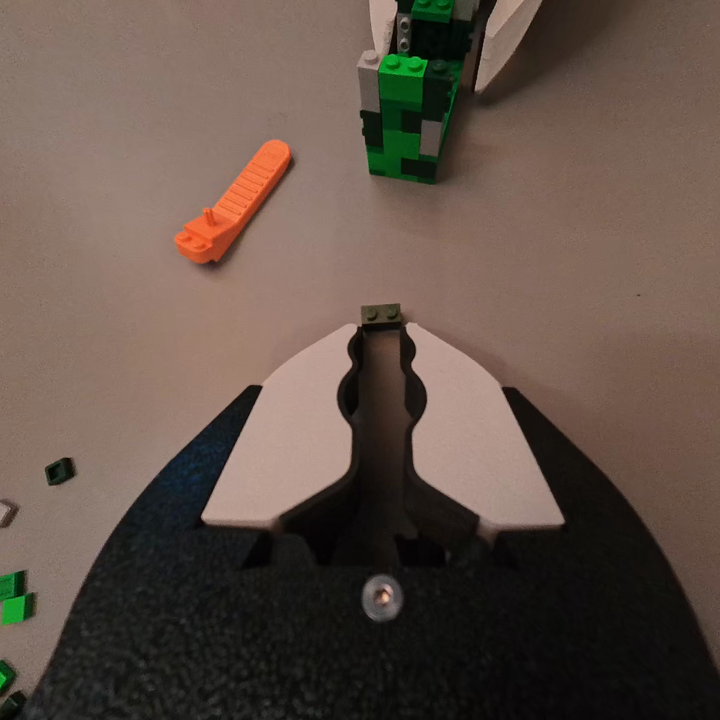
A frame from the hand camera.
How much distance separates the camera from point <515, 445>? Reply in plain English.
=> I'd say 77 millimeters.
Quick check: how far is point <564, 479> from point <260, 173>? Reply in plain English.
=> They're about 175 millimeters apart.
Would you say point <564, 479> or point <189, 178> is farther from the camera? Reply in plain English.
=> point <189, 178>
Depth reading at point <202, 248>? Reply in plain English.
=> Roughly 155 millimeters from the viewpoint.
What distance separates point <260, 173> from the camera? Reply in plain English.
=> Its depth is about 169 millimeters.
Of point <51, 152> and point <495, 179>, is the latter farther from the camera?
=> No.
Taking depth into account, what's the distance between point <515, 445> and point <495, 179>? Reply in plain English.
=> Around 136 millimeters, point to point.
